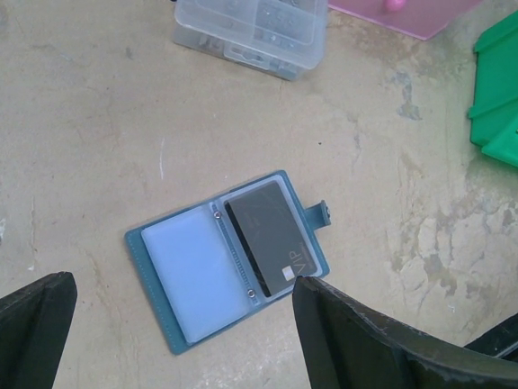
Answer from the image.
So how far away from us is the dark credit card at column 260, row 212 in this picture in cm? 33.2 centimetres
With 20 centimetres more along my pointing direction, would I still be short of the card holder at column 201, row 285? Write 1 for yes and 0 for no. 0
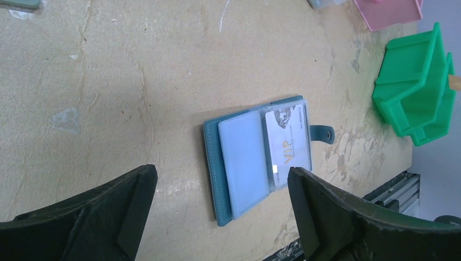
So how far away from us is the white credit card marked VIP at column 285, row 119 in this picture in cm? 26.3 centimetres
